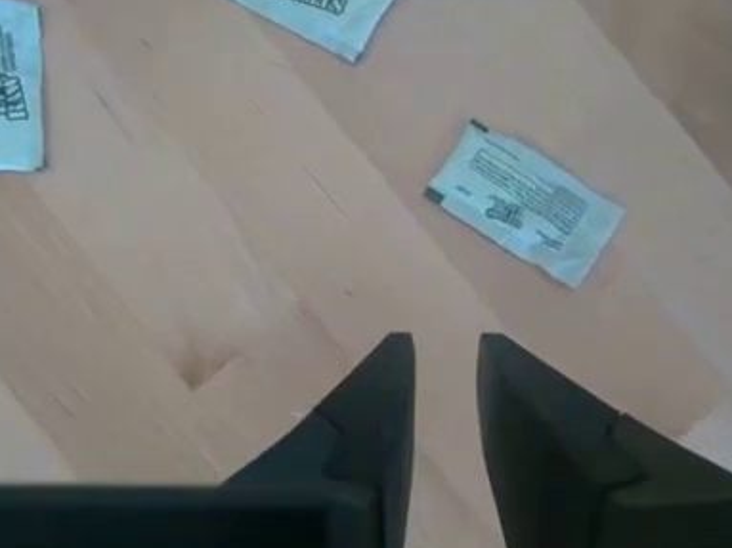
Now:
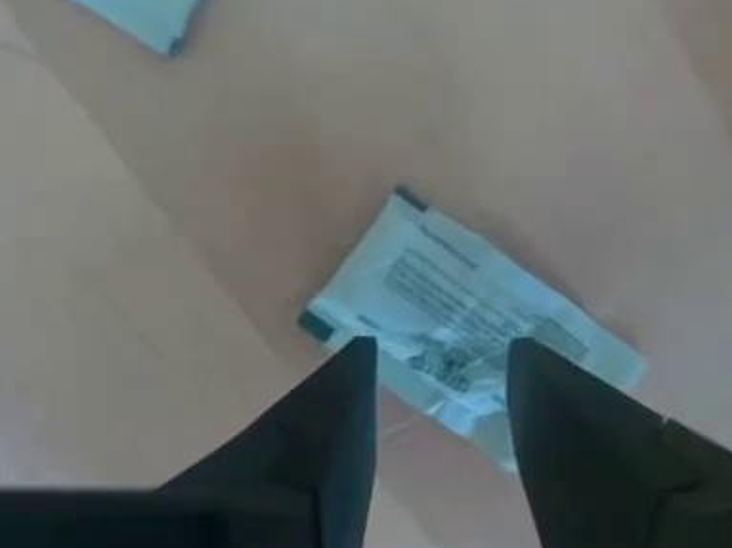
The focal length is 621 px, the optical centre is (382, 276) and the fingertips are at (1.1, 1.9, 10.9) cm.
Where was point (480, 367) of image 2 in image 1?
[527, 213]
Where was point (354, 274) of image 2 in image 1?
[452, 163]
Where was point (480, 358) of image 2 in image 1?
[526, 208]
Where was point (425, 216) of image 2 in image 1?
[487, 134]
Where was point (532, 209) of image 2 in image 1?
[545, 127]
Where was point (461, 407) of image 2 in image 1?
[519, 239]
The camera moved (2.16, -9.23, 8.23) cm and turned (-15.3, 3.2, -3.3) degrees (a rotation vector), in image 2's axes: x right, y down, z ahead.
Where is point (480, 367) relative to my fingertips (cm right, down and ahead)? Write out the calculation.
Match in image 1: (527, 213)
Lens distortion: small
Corrected for the turn = (527, 213) rotated by (15.3, -3.2, 3.3) degrees = (507, 47)
Parallax in y = 47 - 367 = -320 px
Pixels from centre = 47 - 276 = -229 px
Depth = (focal length * move down - pixels from centre * move ahead) / parallax = (621 * (-9.23) - (-229) * 8.23) / (-320) = (-5731.83 - (-1884.67)) / (-320) = -3847.16 / (-320) = 12.0 cm
Right of the camera = (x - centre x) * depth / focal length = (480 - 382) * 12.0 / 621 = 1.9 cm
Down from the camera = (y - centre y) * depth / focal length = (367 - 276) * 12.0 / 621 = 1.8 cm
Offset = (right, down, depth) - fingertips = (1.9, 1.8, 12.0) - (1.1, 1.9, 10.9) = (0.8, -0.1, 1.1) cm
If I closed now, would that point be between the fingertips? maybe
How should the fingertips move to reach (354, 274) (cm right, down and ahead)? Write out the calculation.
Match in image 1: (452, 163)
Lens distortion: small
Corrected for the turn = (452, 163) rotated by (15.3, -3.2, 3.3) degrees = (434, -17)
Parallax in y = -17 - 274 = -291 px
Pixels from centre = -17 - 276 = -293 px
Depth = (focal length * move down - pixels from centre * move ahead) / parallax = (621 * (-9.23) - (-293) * 8.23) / (-291) = (-5731.83 - (-2411.39)) / (-291) = -3320.44 / (-291) = 11.4 cm
Right of the camera = (x - centre x) * depth / focal length = (354 - 382) * 11.4 / 621 = -0.5 cm
Down from the camera = (y - centre y) * depth / focal length = (274 - 276) * 11.4 / 621 = 0.0 cm
Offset = (right, down, depth) - fingertips = (-0.5, 0.0, 11.4) - (1.1, 1.9, 10.9) = (-1.6, -1.9, 0.5) cm
If I closed now, would that point be between the fingertips? maybe
